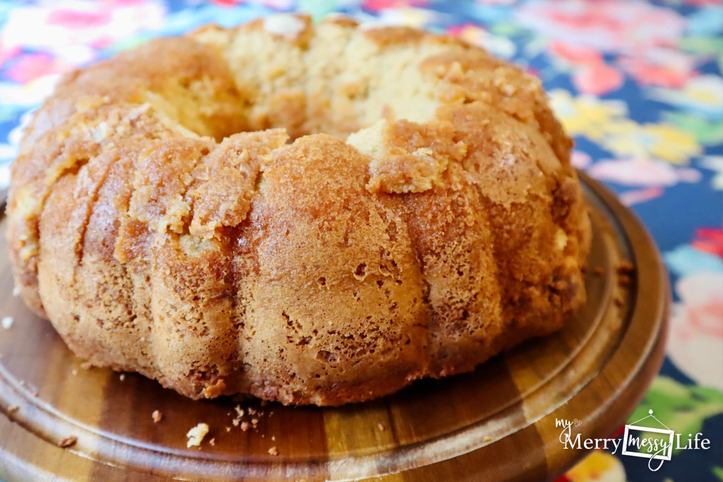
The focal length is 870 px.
Let me know the depth of the bundt cake located at 297,209. Roughly is fine.
=> ~351 mm
Where along the depth axis is the point at 471,305, counting from the camera? Roughly is fine.
=> ~372 mm
Tell me how far into the scene the point at 310,284 sits, measured from the camera. Roughly is fine.
=> ~350 mm
Give the 3D distance separating the point at 196,169 and the bundt cake located at 297,209. Roughly is fine.
=> ~48 mm
Camera distance of the point at 414,284? Roughly is fine.
=> ~365 mm
Need depth of the point at 196,169 from the camera. Roughly is fine.
=> ~362 mm
